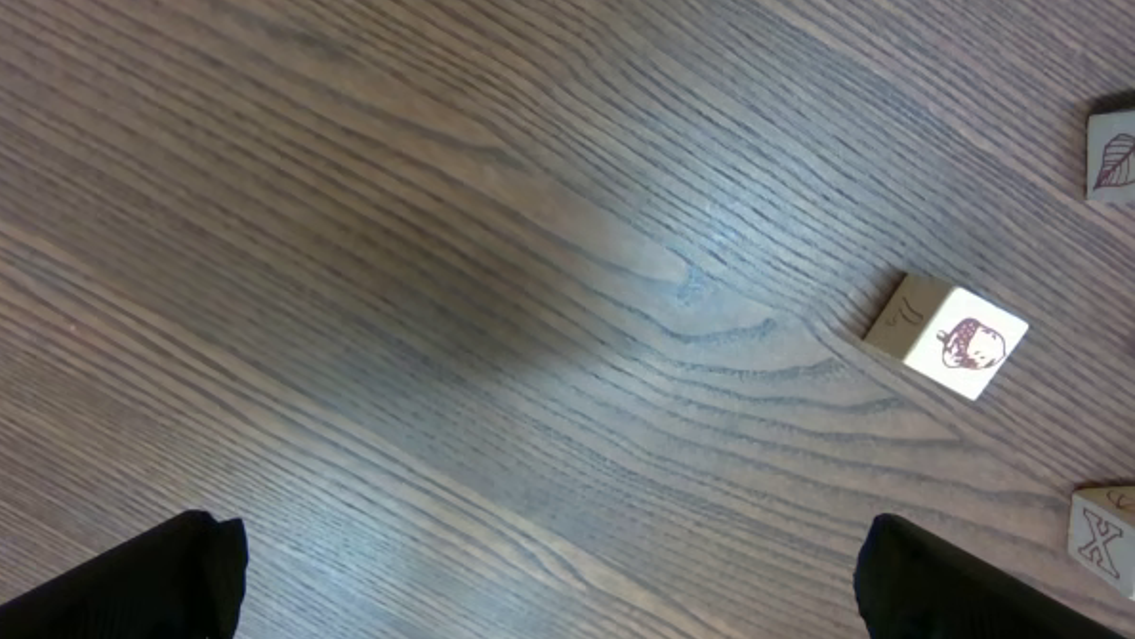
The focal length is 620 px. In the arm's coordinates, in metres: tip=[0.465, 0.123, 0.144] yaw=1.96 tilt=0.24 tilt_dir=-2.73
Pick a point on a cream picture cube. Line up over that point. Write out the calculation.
Cream picture cube: pixel (1103, 174)
Going straight down, the gripper lands at: (526, 337)
Offset right in the image ≈ 0.199 m
Offset up in the image ≈ 0.064 m
Image right, in the arm's axes = (cos(yaw), sin(yaw)) = (cos(1.96), sin(1.96)) = (-0.379, 0.925)
Image up, in the arm's axes = (-sin(yaw), cos(yaw)) = (-0.925, -0.379)
Move = offset right × image right + offset up × image up = 0.199 × (-0.379, 0.925) + 0.064 × (-0.925, -0.379) = (-0.135, 0.160) m
Goal = tip + move = (0.465, 0.123) + (-0.135, 0.160) = (0.330, 0.283) m
Length of the move = √((-0.135)² + 0.160²) = 0.209 m
Lined up before moving (within 0.02 m)? 0.209 ≥ 0.02, so no
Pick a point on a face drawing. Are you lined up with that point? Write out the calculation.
Face drawing: pixel (975, 350)
Going straight down, the gripper lands at: (526, 337)
Offset right in the image ≈ 0.150 m
Offset up in the image ≈ 0.005 m, ignoring height (the point only appears below the landing spot because of the viewpoint)
Image right, in the arm's axes = (cos(yaw), sin(yaw)) = (cos(1.96), sin(1.96)) = (-0.379, 0.925)
Image up, in the arm's axes = (-sin(yaw), cos(yaw)) = (-0.925, -0.379)
Move = offset right × image right + offset up × image up = 0.150 × (-0.379, 0.925) + 0.005 × (-0.925, -0.379) = (-0.061, 0.137) m
Goal = tip + move = (0.465, 0.123) + (-0.061, 0.137) = (0.404, 0.260) m
Length of the move = √((-0.061)² + 0.137²) = 0.150 m
Lined up (within 0.02 m)? 0.150 ≥ 0.02, so no
